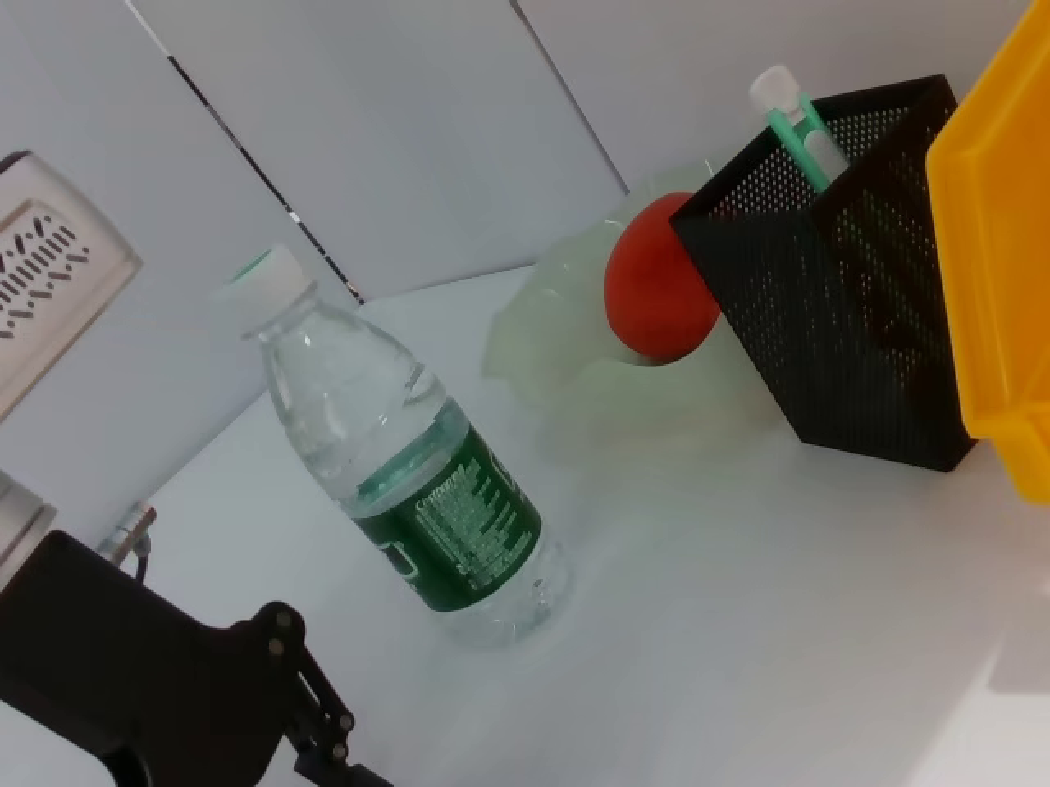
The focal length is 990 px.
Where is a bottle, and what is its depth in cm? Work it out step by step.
Position in the image: (402, 468)
Opposite edges: (240, 271), (540, 620)
Span in the image = sqrt((540 - 240)^2 + (620 - 271)^2) = 460 px
True span: about 17.7 cm
Distance = focal length * true span / span in the image = 990 * 17.7 / 460 = 38.1 cm
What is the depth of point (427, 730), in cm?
38.8
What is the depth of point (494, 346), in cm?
51.8
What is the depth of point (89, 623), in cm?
25.3
